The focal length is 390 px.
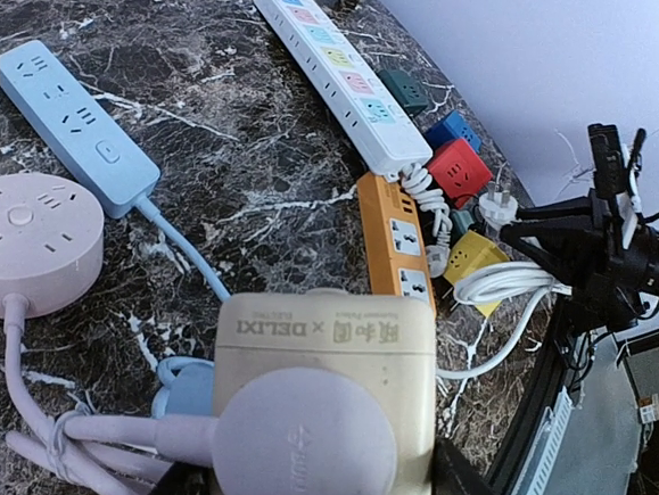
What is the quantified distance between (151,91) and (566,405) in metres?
0.67

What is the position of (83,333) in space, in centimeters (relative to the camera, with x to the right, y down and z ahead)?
(-15.2, 5.3, 20.5)

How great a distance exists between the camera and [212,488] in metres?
0.08

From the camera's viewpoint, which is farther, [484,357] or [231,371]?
[484,357]

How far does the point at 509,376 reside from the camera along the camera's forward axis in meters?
0.43

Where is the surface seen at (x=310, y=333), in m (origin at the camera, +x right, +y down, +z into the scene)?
(-0.004, 0.019, 0.082)

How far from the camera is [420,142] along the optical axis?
1.287 ft

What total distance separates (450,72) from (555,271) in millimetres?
589

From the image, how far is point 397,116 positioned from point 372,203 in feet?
0.35

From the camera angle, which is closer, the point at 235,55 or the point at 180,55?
the point at 180,55

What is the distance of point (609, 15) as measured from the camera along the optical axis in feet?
1.59

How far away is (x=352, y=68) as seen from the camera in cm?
40.1

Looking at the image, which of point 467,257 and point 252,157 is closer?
point 252,157

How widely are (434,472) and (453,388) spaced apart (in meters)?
0.31

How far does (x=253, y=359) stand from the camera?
0.08 metres

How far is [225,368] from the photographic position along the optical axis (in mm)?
81

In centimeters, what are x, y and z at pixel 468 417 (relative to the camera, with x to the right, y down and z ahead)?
(14.6, 17.5, 36.3)

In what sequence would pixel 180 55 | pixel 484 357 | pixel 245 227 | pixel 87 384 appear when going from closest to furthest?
pixel 87 384 < pixel 245 227 < pixel 180 55 < pixel 484 357

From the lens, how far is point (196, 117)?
1.041ft

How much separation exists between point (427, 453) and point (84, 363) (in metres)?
0.21

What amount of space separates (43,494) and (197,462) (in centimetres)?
18.6

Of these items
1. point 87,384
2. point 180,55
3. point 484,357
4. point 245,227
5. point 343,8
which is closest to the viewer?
point 87,384

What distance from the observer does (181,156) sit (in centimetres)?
29.4
